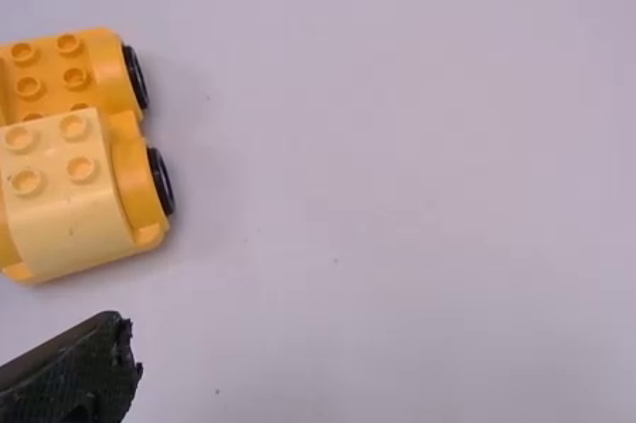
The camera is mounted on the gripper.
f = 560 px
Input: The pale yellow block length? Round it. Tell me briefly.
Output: close to 5 centimeters
